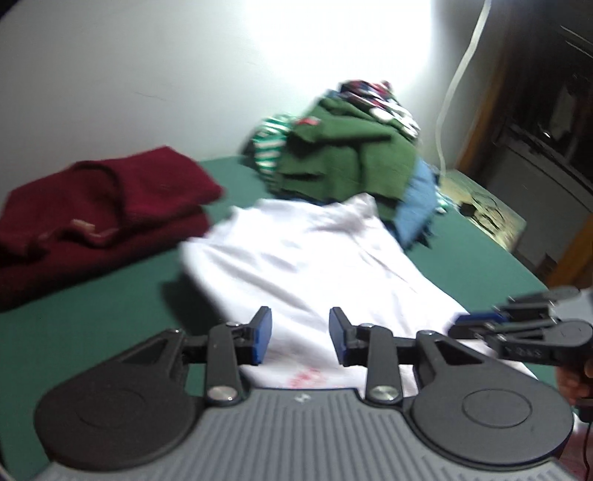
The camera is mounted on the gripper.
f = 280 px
Could you estimate how far the point at (325, 173) is from the camera? (Unit: inches)
Answer: 15.4
Please identify which of the point at (460, 167) and the point at (326, 114) is nearest the camera.
Answer: point at (326, 114)
So how far away from us is the point at (153, 208) in this picture? (Unit: inches)
Answer: 10.1
Say the depth of the point at (195, 94). (Unit: inches)
Answer: 15.0
Work out how far the point at (396, 57) is from the camera's viewpoint. (Unit: inches)
Answer: 23.1
need distance the point at (195, 144) to the point at (396, 57)
(Unit: inches)
Answer: 22.3
In this image, is the point at (195, 144) over 8 inches away from the camera?
Answer: Yes
